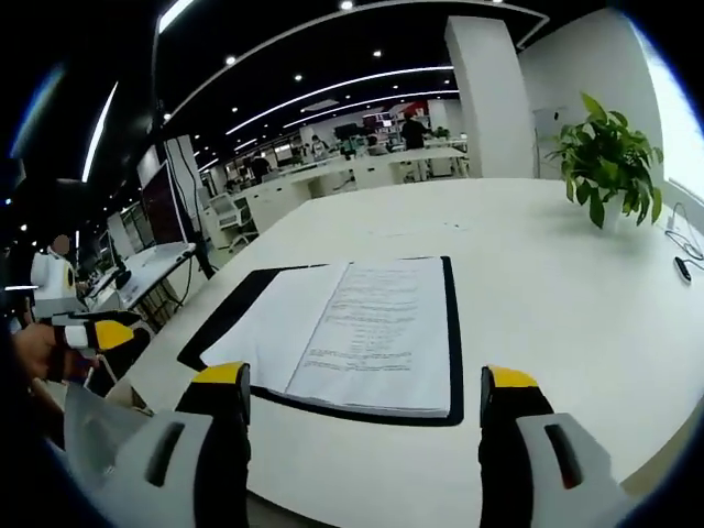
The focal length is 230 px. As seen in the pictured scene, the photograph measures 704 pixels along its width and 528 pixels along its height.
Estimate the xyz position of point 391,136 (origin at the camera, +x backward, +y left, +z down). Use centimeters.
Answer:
(-427.3, -63.5, -279.3)

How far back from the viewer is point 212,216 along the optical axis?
2929 mm

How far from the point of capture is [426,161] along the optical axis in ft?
14.093

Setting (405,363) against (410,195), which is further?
(410,195)

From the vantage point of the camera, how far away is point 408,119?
12.431 feet

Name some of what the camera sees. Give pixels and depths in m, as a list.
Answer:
- folder (352,319): 0.329 m

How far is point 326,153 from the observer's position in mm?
5313

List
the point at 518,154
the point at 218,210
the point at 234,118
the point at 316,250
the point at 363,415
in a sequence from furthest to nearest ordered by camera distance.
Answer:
the point at 234,118
the point at 218,210
the point at 518,154
the point at 316,250
the point at 363,415

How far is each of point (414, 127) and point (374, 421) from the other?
15.650ft

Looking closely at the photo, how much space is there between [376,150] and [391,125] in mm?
1323

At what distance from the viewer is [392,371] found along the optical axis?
0.775 ft

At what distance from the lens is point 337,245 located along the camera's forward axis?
0.588m

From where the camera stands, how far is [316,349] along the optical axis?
29.2cm

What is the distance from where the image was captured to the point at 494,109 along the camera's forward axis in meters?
1.808

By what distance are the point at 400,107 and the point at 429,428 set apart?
709.2cm

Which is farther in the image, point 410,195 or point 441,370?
point 410,195

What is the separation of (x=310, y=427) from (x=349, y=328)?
14.6 centimetres

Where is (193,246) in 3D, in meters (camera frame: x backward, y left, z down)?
(-0.494, 0.441, -0.061)
